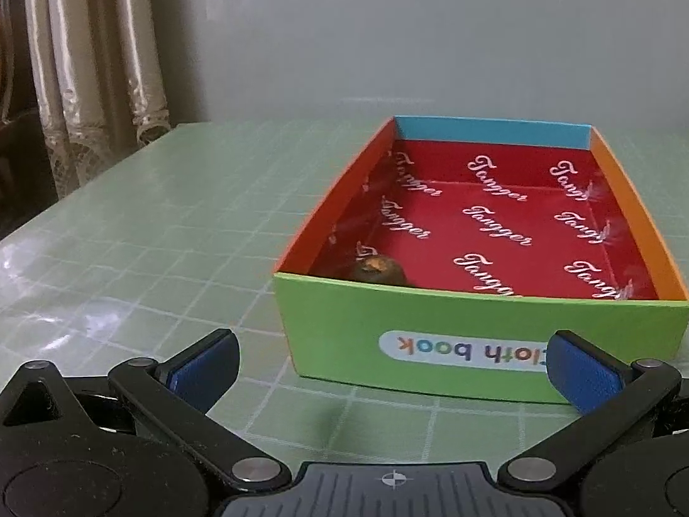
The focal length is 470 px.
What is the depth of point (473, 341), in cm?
16.5
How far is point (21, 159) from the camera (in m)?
0.566
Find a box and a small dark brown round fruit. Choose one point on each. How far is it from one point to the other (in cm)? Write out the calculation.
Box: pixel (518, 230), depth ≈ 30.7 cm
Small dark brown round fruit: pixel (379, 270), depth ≈ 22.8 cm
Offset in the image plane ≈ 9.2 cm
Depth offset = 30.7 - 22.8 = 7.9 cm
Straight-line distance = √(offset in the image plane² + depth offset²) = √(9.2² + 7.9²) = 12.1 cm
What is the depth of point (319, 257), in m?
0.220
